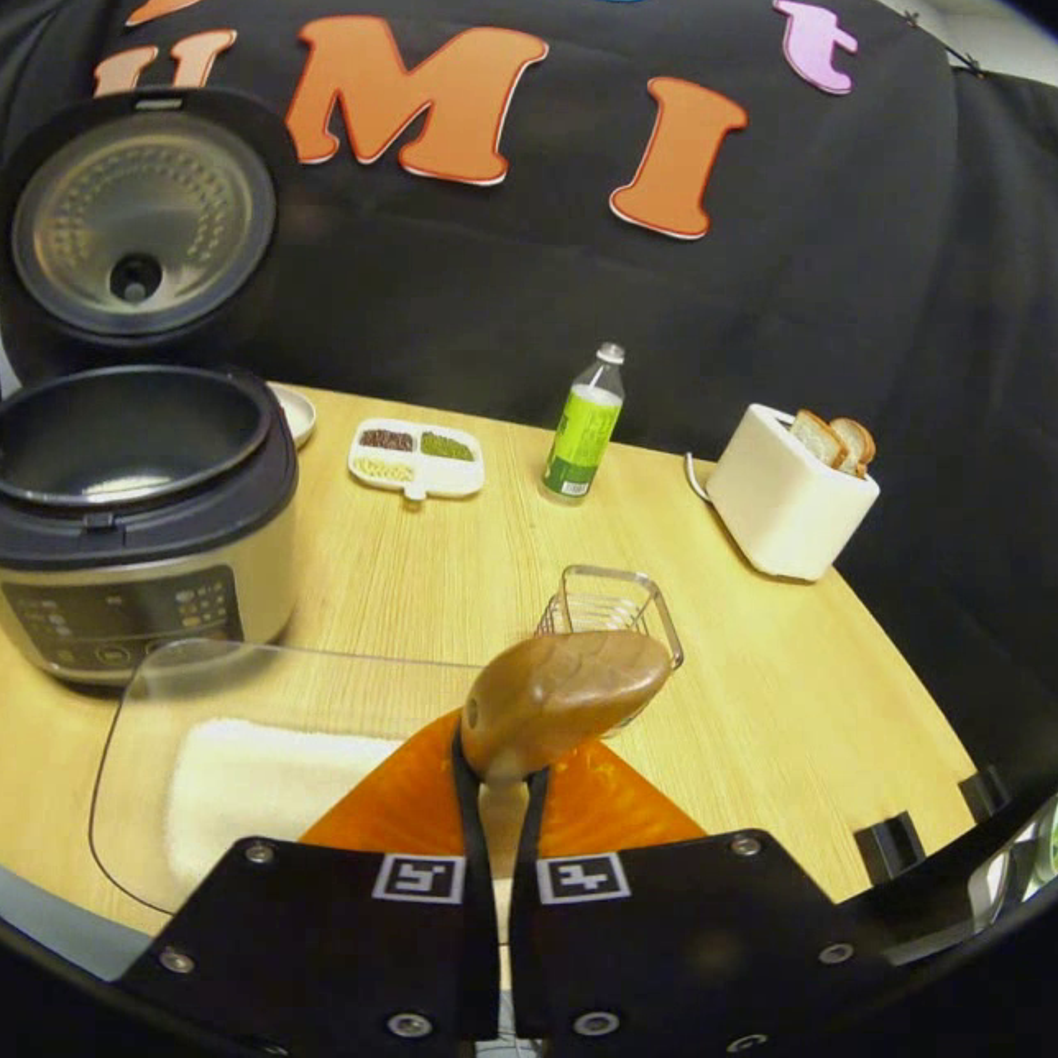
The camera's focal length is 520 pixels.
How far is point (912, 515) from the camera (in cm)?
75.7
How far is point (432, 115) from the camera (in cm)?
57.8
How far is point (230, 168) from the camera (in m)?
0.26
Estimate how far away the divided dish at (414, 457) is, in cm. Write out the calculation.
True size ≈ 17.2 cm
Edge pixels: (348, 451), (484, 471)
Size in the image = √((484 - 348)² + (471 - 451)²) = 137 px
Distance = focal length · true size / size in the image = 520 · 17.2 / 137 = 65.3 cm
